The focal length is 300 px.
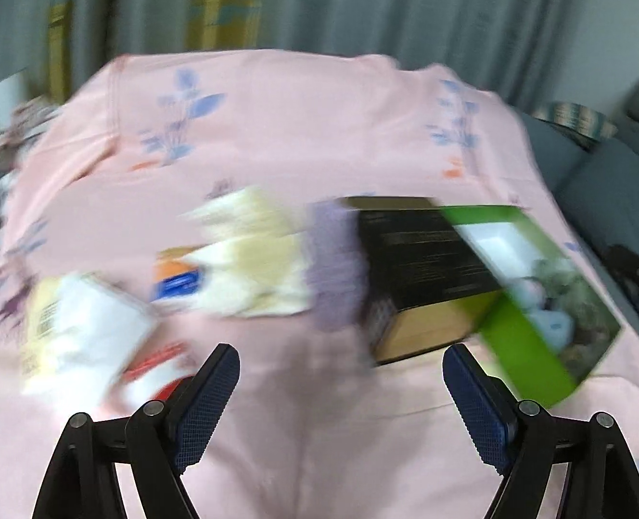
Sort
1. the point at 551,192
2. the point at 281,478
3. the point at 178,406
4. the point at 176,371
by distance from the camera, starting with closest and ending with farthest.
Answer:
the point at 178,406
the point at 281,478
the point at 176,371
the point at 551,192

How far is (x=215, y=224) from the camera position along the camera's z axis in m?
0.25

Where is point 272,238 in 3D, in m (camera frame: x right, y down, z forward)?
(-0.040, -0.018, 0.250)

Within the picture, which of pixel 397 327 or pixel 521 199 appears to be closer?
pixel 397 327

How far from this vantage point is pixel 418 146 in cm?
55.2

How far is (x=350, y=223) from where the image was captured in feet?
0.85

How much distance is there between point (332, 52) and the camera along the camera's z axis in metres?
0.81

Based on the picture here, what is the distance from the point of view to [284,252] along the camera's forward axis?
0.820 ft

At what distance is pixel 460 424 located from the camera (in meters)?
0.22

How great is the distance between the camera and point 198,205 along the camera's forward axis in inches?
15.40

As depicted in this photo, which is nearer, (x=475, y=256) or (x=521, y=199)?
(x=475, y=256)

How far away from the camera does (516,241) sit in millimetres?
416

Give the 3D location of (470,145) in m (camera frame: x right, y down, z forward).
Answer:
(0.316, -0.246, 0.539)

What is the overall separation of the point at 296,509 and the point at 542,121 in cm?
116.1

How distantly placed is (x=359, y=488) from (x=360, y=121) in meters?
0.57

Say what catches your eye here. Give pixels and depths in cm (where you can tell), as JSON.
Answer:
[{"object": "black tin", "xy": [422, 265], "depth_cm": 23.1}, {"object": "pink cloth", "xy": [297, 130], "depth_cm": 51.0}, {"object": "lilac plush", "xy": [338, 265], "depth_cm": 22.1}, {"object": "white carton", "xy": [81, 327]}, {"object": "green box", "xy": [528, 337], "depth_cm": 22.4}, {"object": "cream plush toy", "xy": [249, 260], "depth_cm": 24.8}]

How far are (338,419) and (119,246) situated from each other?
0.32 meters

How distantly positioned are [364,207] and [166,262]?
211mm
